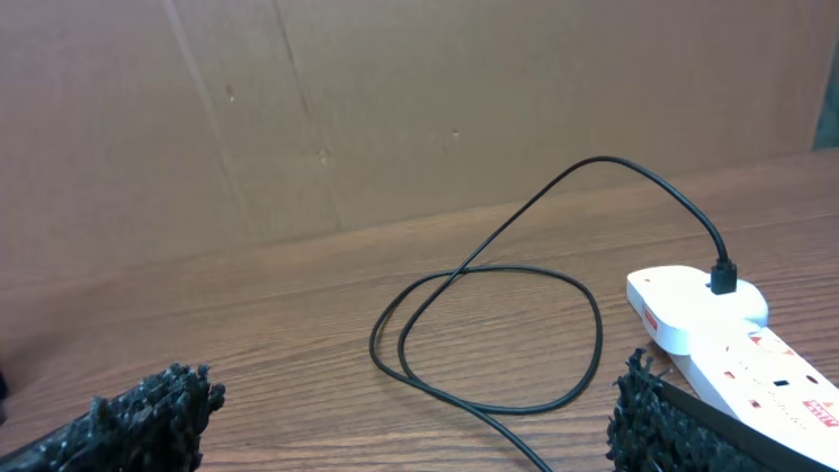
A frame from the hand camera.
I want to know how far the power strip seen at (753, 379) is from the camera.
Answer:
10.1 in.
State whether the power strip seen at (753, 379) appears left or right of the gripper.
Answer:
Right.
